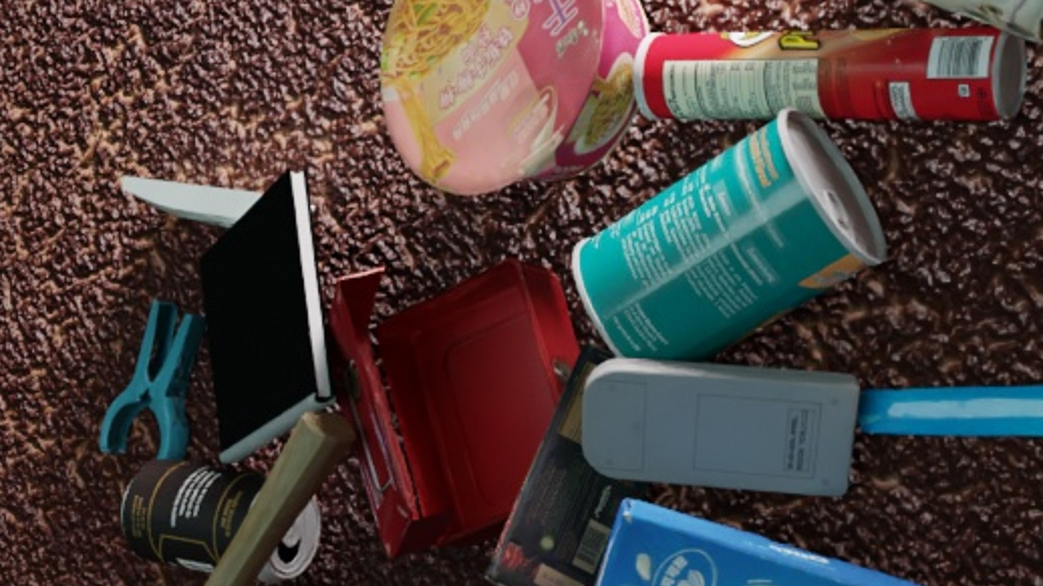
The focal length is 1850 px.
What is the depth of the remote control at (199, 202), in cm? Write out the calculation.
Edge pixels: (119, 182), (259, 199)
Real size parallel to the image plane ≈ 9.8 cm
Size in the image = √((259 - 119)² + (199 - 182)²) = 141 px
Distance = focal length · real size / size in the image = 1850 · 9.8 / 141 = 128.6 cm
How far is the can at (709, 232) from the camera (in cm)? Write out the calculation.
Edge pixels: (591, 319), (855, 173)
Real size parallel to the image plane ≈ 17.1 cm
Size in the image = √((855 - 591)² + (319 - 173)²) = 302 px
Distance = focal length · real size / size in the image = 1850 · 17.1 / 302 = 104.8 cm
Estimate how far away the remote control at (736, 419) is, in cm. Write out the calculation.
Edge pixels: (581, 416), (855, 436)
Real size parallel to the image plane ≈ 15.4 cm
Size in the image = √((855 - 581)² + (436 - 416)²) = 275 px
Distance = focal length · real size / size in the image = 1850 · 15.4 / 275 = 103.6 cm
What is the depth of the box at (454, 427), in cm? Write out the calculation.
Edge pixels: (459, 283), (458, 544)
Real size parallel to the image plane ≈ 16.1 cm
Size in the image = √((459 - 458)² + (544 - 283)²) = 261 px
Distance = focal length · real size / size in the image = 1850 · 16.1 / 261 = 114.1 cm
